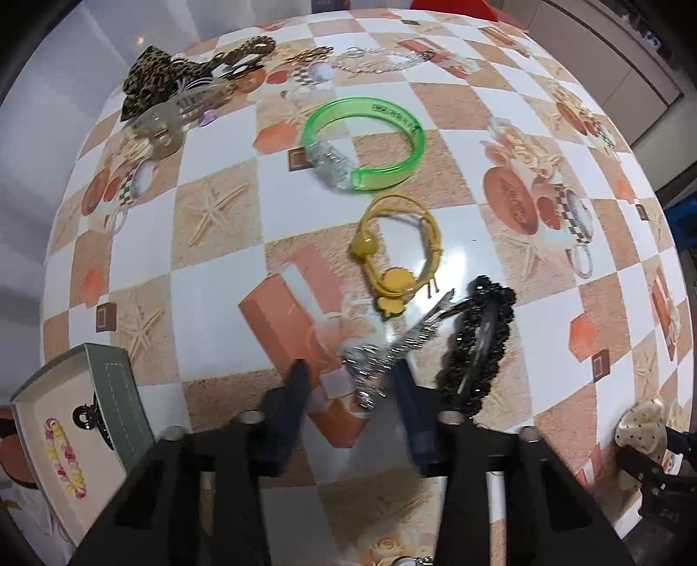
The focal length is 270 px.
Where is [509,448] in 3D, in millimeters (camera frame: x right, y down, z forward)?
(50, 48, 64)

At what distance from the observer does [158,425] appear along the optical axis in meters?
0.12

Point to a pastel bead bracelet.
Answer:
(65, 457)

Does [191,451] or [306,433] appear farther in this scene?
[306,433]

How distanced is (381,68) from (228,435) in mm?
280

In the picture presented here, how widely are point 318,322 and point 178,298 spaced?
0.280 feet

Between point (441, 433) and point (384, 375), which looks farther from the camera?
point (384, 375)

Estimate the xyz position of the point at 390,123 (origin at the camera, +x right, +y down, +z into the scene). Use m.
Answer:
(0.028, -0.123, 0.160)

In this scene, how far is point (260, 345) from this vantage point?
130 mm

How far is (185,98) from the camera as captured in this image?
14.6 centimetres

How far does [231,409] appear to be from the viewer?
0.12 metres

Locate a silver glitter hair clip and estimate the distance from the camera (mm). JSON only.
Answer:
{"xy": [384, 353], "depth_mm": 129}

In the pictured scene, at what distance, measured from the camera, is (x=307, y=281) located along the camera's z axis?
13.6cm

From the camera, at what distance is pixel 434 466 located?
0.07 metres

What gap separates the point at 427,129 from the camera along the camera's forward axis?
159mm

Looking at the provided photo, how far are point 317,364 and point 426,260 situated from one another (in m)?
0.08

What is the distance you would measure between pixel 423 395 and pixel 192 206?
170 millimetres

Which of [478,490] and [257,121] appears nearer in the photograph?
[478,490]

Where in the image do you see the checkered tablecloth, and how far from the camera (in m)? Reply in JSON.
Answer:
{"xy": [218, 144], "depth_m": 0.157}

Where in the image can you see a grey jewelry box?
[118, 392]

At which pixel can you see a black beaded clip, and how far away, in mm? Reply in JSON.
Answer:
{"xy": [479, 344], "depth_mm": 122}

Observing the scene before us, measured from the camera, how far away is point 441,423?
76 mm
